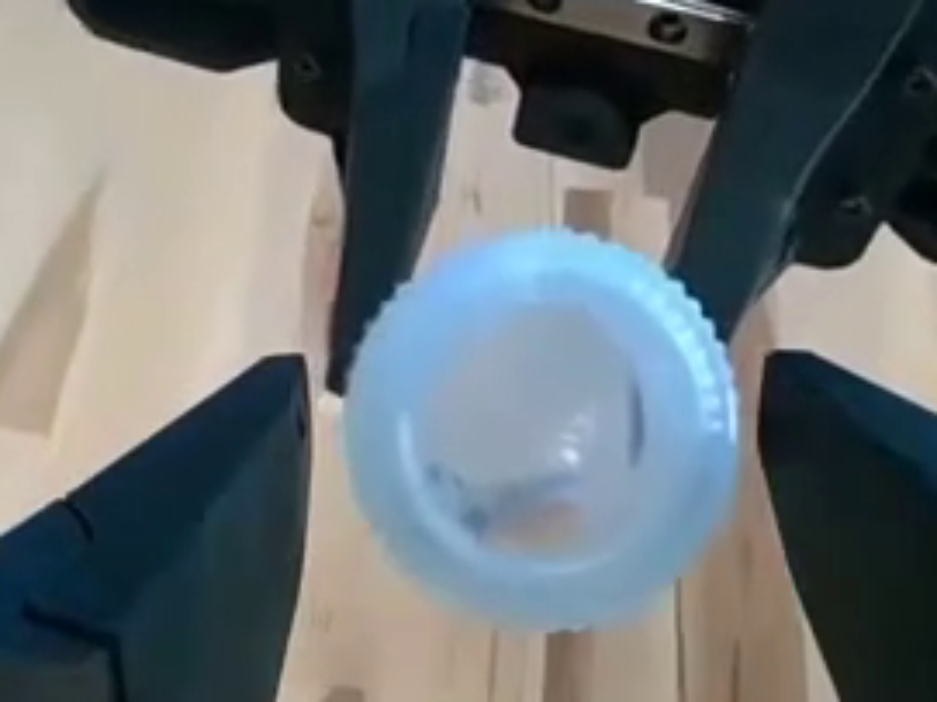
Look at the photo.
Q1. How much jaw opening does the white cap require?
(1) 2 centimetres
(2) 3 centimetres
(3) 1 centimetre
A1. 2

Q2. I'd like the distance from the camera to the white cap.
(1) 9 centimetres
(2) 19 centimetres
A2. 1

